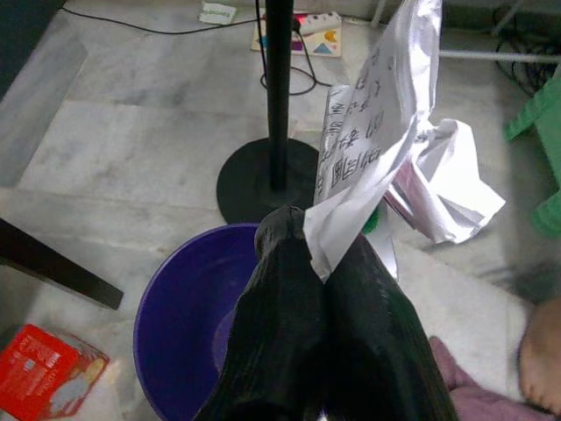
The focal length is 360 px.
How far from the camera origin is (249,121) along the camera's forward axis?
915mm

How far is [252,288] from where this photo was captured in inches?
2.37

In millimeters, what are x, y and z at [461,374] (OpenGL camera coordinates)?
(341, -313, -663)

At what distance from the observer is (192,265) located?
495 mm

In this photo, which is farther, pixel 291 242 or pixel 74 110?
pixel 74 110

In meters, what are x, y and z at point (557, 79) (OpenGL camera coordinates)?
(0.605, 0.280, -0.774)

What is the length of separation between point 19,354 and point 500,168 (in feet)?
3.443

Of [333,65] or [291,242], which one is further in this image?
[333,65]

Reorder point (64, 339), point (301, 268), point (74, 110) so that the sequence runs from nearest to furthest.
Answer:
point (301, 268) → point (64, 339) → point (74, 110)

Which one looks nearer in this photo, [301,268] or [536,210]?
[301,268]

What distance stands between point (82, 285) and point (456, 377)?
0.685 m

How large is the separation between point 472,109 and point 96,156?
3.175ft

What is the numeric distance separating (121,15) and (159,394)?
1.111 m

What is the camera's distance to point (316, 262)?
0.062m

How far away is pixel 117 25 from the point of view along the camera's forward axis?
106.5cm

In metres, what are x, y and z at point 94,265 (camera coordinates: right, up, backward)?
(-0.393, -0.122, -0.748)

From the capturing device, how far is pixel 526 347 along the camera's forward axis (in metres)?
0.679

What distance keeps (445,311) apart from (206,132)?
682 millimetres

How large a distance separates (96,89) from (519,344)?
1159 mm

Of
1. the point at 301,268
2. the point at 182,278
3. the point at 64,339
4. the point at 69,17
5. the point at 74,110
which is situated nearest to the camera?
the point at 301,268

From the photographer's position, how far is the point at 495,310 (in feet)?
2.341

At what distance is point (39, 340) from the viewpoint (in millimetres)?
577

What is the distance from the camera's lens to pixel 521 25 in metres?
1.024
